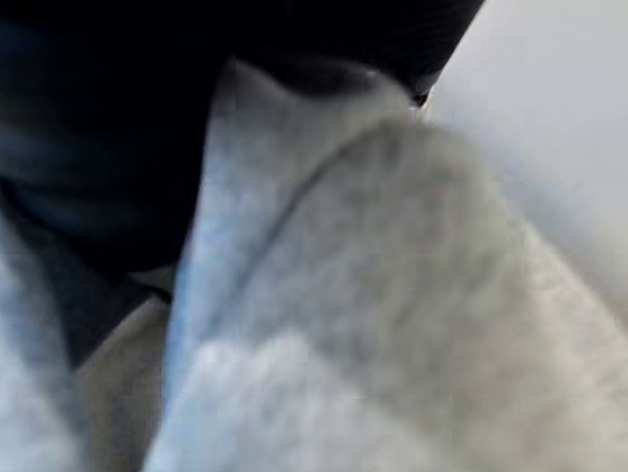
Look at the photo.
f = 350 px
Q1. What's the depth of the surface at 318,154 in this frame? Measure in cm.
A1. I'd say 7.1 centimeters.

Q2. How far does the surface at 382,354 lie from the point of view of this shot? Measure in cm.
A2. It's roughly 6.4 centimeters from the lens.

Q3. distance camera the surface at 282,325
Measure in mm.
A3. The surface at 282,325 sits about 66 millimeters away.

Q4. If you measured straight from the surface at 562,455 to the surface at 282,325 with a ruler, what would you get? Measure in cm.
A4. They're about 7.6 centimeters apart.

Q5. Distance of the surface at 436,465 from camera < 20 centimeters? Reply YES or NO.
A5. YES

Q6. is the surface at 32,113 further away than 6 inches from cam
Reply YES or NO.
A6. NO

